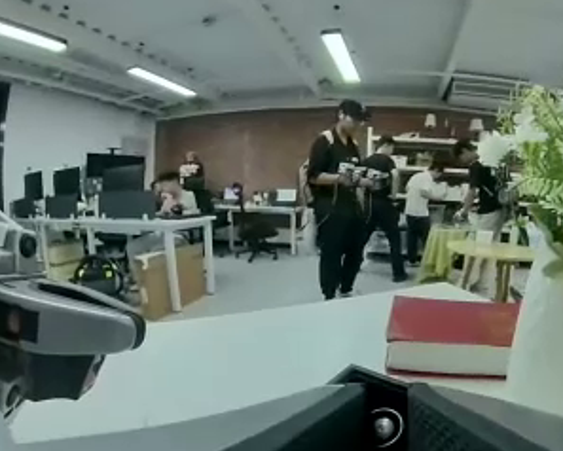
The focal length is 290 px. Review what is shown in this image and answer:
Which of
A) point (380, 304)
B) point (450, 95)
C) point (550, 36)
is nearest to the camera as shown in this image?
point (380, 304)

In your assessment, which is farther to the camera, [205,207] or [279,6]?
[205,207]

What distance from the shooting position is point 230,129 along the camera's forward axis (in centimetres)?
508.0

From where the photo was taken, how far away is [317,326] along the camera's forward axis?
1.577ft

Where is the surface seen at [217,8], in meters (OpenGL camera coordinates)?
(-0.807, 2.227, -2.768)

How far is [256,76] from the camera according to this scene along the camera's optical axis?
4.500 metres

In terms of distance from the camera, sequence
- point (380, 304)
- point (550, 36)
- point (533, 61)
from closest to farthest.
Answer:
1. point (380, 304)
2. point (550, 36)
3. point (533, 61)

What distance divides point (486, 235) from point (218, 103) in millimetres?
4974

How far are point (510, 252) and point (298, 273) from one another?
8.689 feet

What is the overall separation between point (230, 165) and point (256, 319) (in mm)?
4855

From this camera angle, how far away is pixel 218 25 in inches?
122.33

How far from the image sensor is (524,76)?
277.7 centimetres

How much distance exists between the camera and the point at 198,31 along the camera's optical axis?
323.9cm

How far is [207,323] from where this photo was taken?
1.730 ft

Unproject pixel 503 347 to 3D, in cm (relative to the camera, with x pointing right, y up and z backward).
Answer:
(25.3, -14.8, -25.1)

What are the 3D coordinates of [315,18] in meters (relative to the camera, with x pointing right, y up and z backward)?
(0.223, 2.225, -2.780)

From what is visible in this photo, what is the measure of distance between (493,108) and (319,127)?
9.118ft

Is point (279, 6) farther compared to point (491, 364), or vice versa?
point (279, 6)

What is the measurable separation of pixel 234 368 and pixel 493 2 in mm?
3221

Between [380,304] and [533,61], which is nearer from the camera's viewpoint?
[380,304]

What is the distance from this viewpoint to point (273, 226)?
15.900 ft

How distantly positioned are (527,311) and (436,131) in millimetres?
4383

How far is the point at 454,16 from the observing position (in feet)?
7.126
